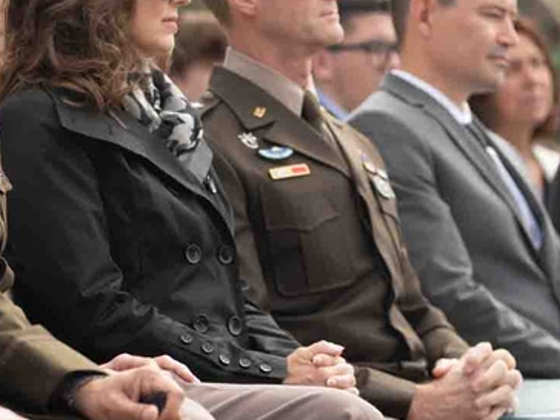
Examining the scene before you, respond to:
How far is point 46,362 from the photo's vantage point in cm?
641

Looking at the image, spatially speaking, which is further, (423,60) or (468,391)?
(423,60)

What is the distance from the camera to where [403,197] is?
31.0 feet

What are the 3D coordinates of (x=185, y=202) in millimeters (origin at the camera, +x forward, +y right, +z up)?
(7704, -165, 13)

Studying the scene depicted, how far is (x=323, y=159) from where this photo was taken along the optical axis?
8640mm

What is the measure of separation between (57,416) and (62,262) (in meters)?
0.86

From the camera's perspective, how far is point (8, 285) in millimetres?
6998

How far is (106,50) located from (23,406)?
1337 mm

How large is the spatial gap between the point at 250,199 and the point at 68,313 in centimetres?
115

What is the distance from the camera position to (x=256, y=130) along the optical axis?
859cm

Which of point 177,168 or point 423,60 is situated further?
point 423,60

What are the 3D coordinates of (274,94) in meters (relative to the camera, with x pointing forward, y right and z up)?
(8.77, -0.01, 0.23)

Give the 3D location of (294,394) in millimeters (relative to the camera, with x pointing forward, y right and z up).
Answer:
(7164, 24, -300)

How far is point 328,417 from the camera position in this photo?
7.05 metres

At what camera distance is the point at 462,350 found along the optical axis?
8.89 meters

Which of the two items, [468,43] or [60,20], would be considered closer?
[60,20]

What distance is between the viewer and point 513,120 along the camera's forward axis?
12.0 metres

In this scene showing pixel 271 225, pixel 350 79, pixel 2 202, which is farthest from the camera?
pixel 350 79

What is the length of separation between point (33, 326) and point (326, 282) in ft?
6.30

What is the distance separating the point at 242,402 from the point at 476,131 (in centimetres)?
305

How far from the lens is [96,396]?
635 centimetres

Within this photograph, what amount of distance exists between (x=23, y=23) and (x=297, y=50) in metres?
1.09

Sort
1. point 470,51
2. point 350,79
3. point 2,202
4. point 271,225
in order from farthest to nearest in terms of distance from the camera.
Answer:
1. point 350,79
2. point 470,51
3. point 271,225
4. point 2,202
